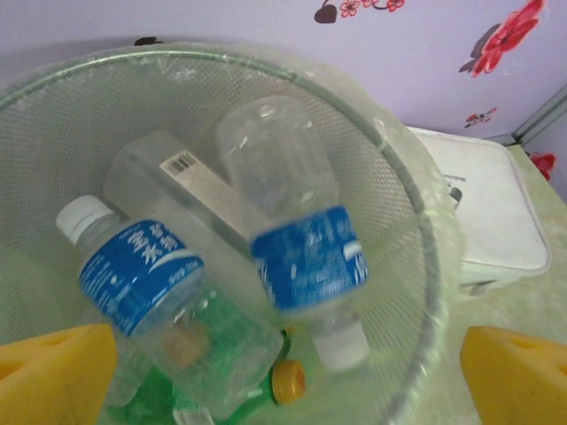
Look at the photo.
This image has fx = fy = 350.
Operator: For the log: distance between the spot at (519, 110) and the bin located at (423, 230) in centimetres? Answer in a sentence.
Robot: distance from the spot at (519, 110) to the bin located at (423, 230) is roughly 62.9 centimeters
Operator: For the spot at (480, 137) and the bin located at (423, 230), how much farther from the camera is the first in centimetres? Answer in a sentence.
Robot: Along the optical axis, the spot at (480, 137) is offset behind the bin located at (423, 230) by 50.7 centimeters.
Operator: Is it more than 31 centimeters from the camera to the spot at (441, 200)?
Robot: no
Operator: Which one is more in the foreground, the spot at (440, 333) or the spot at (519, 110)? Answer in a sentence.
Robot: Comparing the spot at (440, 333) with the spot at (519, 110), the nearer to the camera is the spot at (440, 333).
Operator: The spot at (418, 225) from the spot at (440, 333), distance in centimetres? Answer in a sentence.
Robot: The distance of the spot at (418, 225) from the spot at (440, 333) is about 6.1 centimeters.
